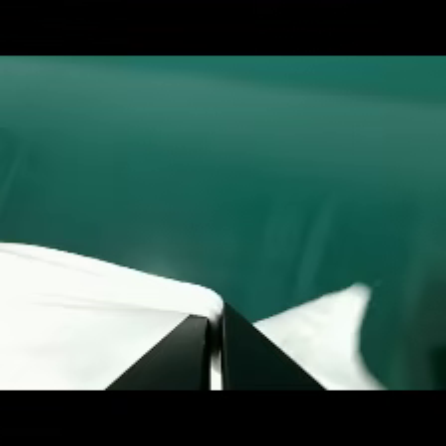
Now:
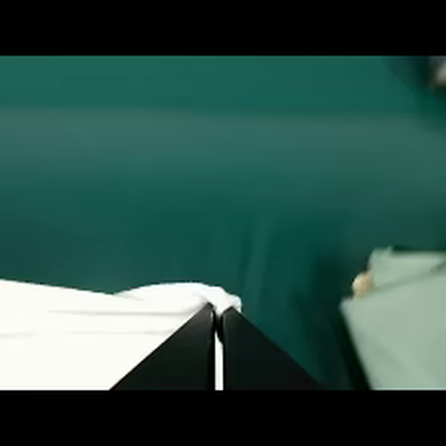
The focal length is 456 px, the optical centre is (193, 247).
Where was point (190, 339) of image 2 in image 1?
on the gripper
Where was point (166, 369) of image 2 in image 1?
on the gripper
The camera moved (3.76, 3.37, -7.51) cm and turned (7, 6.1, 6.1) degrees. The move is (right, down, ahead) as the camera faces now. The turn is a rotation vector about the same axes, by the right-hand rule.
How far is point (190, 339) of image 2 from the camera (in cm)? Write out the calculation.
Same point in image 1: it moves with the camera, so can't triangulate
Depth ≈ 13.3 cm
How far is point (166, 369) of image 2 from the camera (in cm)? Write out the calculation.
Same point in image 1: it moves with the camera, so can't triangulate
Depth ≈ 11.3 cm
